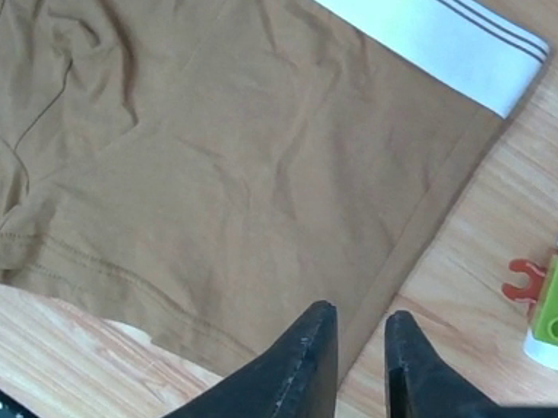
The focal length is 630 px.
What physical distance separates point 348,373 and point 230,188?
0.341ft

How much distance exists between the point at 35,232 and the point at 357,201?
16.4 cm

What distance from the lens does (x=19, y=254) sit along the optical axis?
1.095ft

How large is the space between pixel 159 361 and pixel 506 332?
0.566 feet

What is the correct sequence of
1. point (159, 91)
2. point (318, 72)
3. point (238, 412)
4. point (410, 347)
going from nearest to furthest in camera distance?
point (238, 412) < point (410, 347) < point (318, 72) < point (159, 91)

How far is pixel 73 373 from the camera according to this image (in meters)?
0.34

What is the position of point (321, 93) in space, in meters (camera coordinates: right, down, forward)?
(0.020, -0.052, 0.285)

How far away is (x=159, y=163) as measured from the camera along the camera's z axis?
313mm

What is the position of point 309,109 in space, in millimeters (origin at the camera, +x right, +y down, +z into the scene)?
(15, -45, 288)

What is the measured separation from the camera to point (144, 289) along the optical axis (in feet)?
1.05

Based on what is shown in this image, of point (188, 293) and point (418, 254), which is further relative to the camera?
point (188, 293)

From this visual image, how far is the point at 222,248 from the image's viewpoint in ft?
1.01

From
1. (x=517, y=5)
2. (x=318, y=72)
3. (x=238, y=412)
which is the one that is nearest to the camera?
(x=238, y=412)

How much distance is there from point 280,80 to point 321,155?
0.04 meters

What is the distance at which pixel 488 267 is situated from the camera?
27.0 cm

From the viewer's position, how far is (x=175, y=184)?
311 mm

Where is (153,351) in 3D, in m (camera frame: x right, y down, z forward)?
(-0.061, 0.072, 0.326)

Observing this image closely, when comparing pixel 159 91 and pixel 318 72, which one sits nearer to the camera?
pixel 318 72

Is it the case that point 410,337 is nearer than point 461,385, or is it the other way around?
point 461,385

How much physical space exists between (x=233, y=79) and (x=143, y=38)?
48 millimetres

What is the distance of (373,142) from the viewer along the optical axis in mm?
279

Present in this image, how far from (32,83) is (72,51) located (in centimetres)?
2.7

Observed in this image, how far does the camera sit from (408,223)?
27.9 cm
